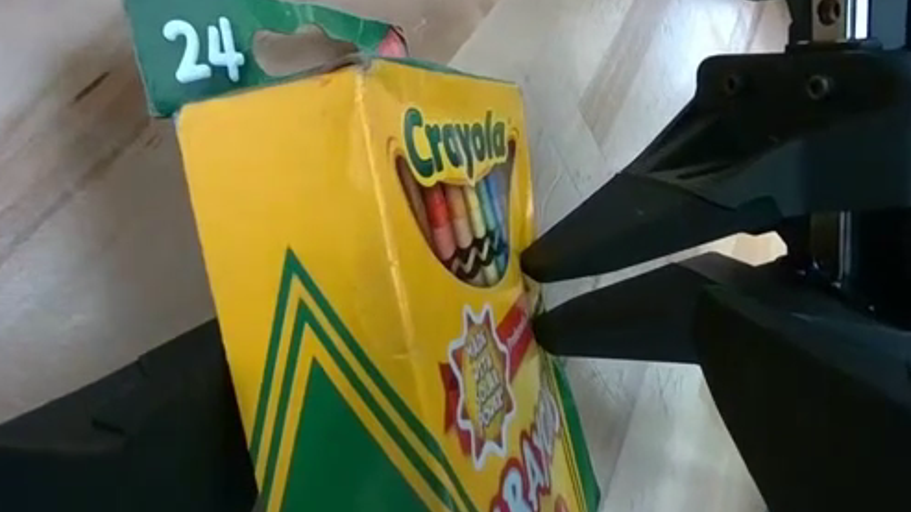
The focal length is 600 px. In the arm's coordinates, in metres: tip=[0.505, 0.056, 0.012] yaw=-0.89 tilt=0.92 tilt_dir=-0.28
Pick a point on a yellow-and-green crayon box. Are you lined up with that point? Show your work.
Yellow-and-green crayon box: pixel (352, 237)
Where the gripper would land if it went straight down: (502, 307)
Gap right in the image ~ -0.046 m
Gap up in the image ~ 0.009 m
Image right, in the arm's axes = (cos(yaw), sin(yaw)) = (cos(-0.89), sin(-0.89)) = (0.629, -0.777)
Image up, in the arm's axes = (-sin(yaw), cos(yaw)) = (0.777, 0.629)
Move = gap right * image right + gap up * image up = -0.046 * (0.629, -0.777) + 0.009 * (0.777, 0.629) = (-0.022, 0.041) m
Target = tip + move = (0.505, 0.056) + (-0.022, 0.041) = (0.483, 0.097) m
Length of the move = sqrt((-0.022)**2 + 0.041**2) = 0.047 m
Lined up (within 0.02 m)? 0.047 >= 0.02, so no
